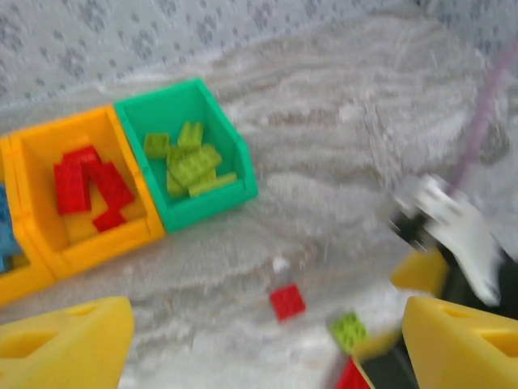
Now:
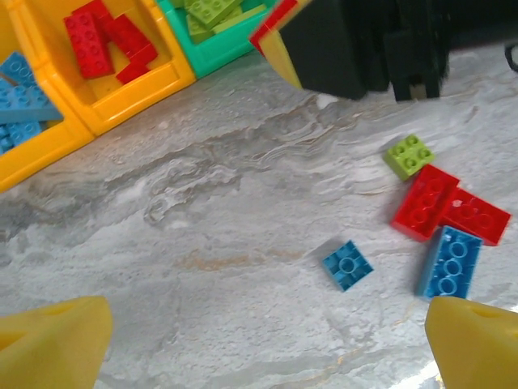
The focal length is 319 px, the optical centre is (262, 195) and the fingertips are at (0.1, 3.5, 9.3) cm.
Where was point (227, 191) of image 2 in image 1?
[180, 348]
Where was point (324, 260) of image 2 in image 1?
out of view
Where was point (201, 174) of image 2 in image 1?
[157, 326]
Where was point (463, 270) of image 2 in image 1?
out of view
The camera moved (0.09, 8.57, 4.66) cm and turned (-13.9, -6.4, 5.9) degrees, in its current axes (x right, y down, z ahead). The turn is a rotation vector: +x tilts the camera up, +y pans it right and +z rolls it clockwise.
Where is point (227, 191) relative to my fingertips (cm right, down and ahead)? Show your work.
Match in image 1: (180, 348)
Lens distortion: small
Corrected for the turn = (180, 348) rotated by (13.9, 6.4, -5.9) degrees = (233, 264)
Disparity in y = 264 − 191 = 73 px
Pixels from centre = 264 − 195 = 69 px
Depth = (focal length × move down − pixels from centre × move ahead) / disparity = (319 × 8.57 − 69 × 4.66) / 73 = (2733.83 − 321.54) / 73 = 2412.29 / 73 = 33.0 cm
Right of the camera = (x − centre x) × depth / focal length = (227 − 262) × 33.0 / 319 = -3.6 cm
Down from the camera = (y − centre y) × depth / focal length = (191 − 195) × 33.0 / 319 = -0.4 cm
Offset = (right, down, depth) − fingertips = (-3.6, -0.4, 33.0) − (0.1, 3.5, 9.3) = (-3.7, -3.9, 23.7) cm
Between the fingers? no
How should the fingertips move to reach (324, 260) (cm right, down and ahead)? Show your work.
Match in image 1: out of view, so can't triangulate
Depth by eye ≈ 27.1 cm
Right of the camera = (x − centre x) × depth / focal length = (324 − 262) × 27.1 / 319 = 5.3 cm
Down from the camera = (y − centre y) × depth / focal length = (260 − 195) × 27.1 / 319 = 5.5 cm
Offset = (right, down, depth) − fingertips = (5.3, 5.5, 27.1) − (0.1, 3.5, 9.3) = (5.2, 2.0, 17.8) cm
Between the fingers? no
